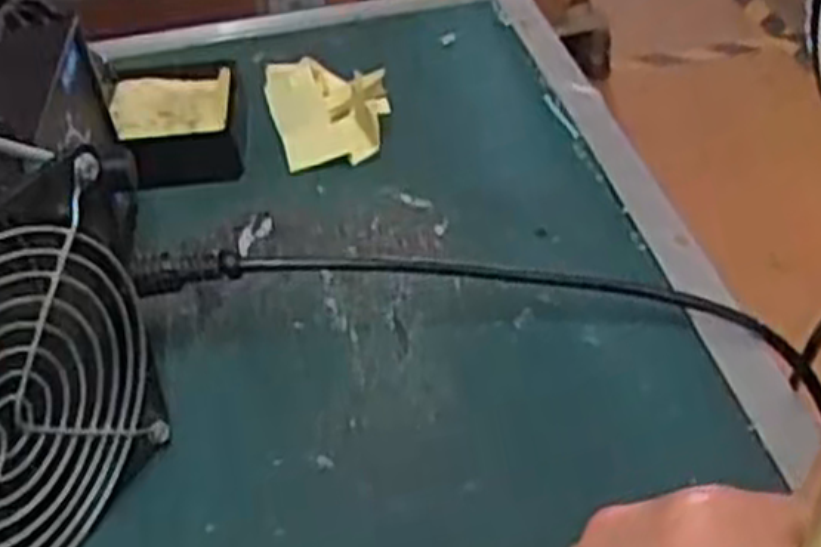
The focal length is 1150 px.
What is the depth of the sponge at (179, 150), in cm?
53.4
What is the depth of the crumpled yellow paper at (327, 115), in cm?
53.6
